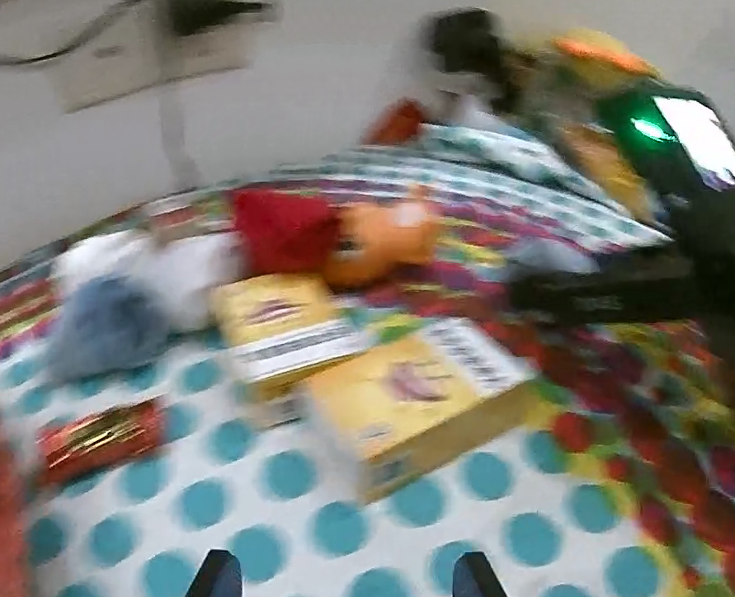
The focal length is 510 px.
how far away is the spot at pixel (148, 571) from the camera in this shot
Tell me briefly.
Maybe 16.2 cm.
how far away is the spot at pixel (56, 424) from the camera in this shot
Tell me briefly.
Maybe 22.6 cm.
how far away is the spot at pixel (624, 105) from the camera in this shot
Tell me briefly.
Maybe 18.4 cm.
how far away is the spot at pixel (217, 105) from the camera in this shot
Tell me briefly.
Maybe 45.0 cm.
